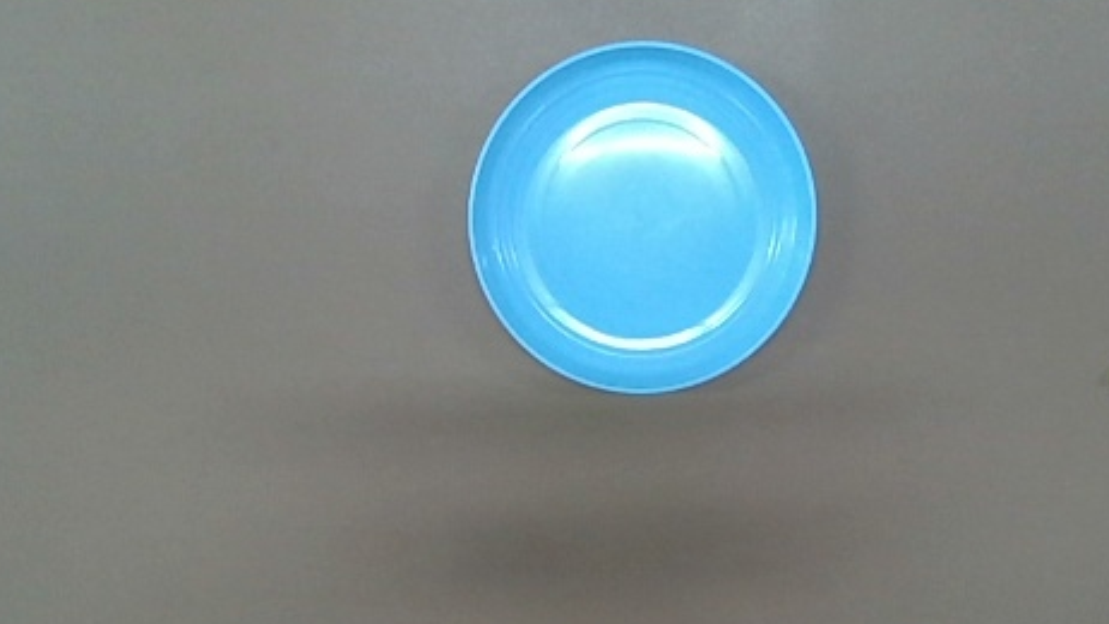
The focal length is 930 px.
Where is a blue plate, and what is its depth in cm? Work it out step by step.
Pixel: (642, 205)
Opposite edges: (642, 44), (642, 392)
Span in pixels = 392 - 44 = 348 px
True span: about 19.6 cm
Depth = focal length * true span / span in pixels = 930 * 19.6 / 348 = 52.4 cm
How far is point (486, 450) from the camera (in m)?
0.585
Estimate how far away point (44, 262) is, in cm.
57.0
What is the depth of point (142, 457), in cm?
59.5
